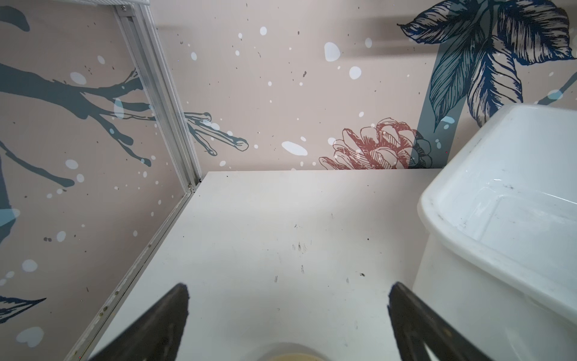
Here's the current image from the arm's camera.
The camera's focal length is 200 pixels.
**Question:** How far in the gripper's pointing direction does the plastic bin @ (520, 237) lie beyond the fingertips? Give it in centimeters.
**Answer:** 16.6 centimeters

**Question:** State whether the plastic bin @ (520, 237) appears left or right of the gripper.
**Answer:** right

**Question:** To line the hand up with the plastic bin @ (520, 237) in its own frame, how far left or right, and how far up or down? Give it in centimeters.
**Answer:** 34.9 centimeters right, 12.3 centimeters down

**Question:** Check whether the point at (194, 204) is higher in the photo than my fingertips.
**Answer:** yes

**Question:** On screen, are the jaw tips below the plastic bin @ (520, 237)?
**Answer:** yes

